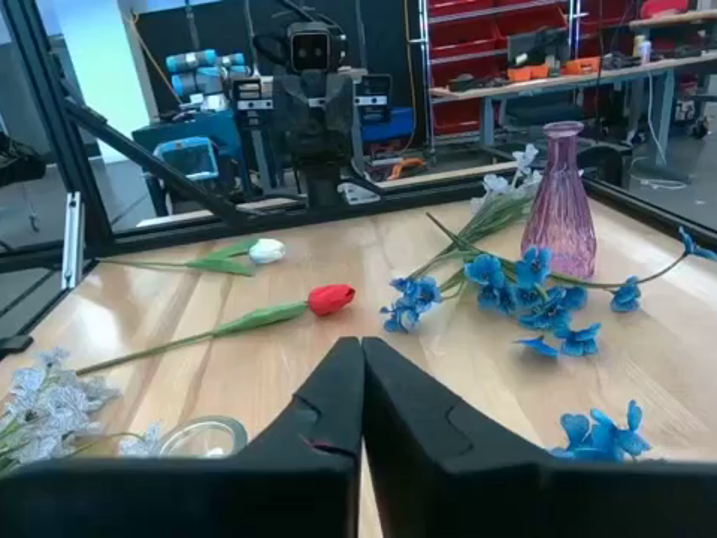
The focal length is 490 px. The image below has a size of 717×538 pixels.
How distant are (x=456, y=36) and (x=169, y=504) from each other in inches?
184.29

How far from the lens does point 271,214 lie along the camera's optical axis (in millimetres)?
745

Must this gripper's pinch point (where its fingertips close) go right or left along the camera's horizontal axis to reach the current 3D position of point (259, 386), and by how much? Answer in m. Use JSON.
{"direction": "left", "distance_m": 0.083}

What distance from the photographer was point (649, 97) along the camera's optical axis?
373.5 centimetres

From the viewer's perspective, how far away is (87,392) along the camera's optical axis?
14.98 inches

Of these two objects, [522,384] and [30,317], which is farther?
[30,317]

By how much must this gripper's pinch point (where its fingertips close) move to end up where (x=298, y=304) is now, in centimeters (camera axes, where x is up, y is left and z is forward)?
(-1.7, 6.4, 37.7)

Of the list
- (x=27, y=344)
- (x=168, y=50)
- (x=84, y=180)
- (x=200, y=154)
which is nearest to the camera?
(x=27, y=344)

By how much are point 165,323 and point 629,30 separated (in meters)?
4.307

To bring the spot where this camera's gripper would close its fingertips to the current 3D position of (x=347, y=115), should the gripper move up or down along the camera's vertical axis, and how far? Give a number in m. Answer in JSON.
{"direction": "up", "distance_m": 0.196}

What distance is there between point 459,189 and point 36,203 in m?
4.851

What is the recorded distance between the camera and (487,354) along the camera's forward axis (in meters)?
0.393

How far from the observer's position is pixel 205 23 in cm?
449.7

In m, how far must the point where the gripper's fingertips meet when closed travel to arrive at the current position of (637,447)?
0.192

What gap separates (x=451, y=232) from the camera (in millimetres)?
651

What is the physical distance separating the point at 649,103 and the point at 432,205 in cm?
377.3

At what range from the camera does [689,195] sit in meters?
3.252

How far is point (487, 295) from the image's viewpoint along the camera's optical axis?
0.446 m

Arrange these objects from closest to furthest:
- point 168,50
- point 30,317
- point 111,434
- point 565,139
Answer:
1. point 111,434
2. point 565,139
3. point 30,317
4. point 168,50

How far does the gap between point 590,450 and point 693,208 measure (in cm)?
340.9

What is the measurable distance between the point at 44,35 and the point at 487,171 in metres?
0.705

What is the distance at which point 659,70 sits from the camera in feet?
11.197

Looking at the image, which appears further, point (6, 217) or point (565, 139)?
point (6, 217)

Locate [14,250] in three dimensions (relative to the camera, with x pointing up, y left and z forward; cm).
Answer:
(3.2, 57.8, 75.5)

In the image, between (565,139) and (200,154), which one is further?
(200,154)

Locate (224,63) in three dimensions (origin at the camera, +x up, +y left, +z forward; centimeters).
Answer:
(130.7, 85.3, 298.7)

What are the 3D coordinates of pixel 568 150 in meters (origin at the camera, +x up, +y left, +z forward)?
(0.107, -0.188, 0.449)
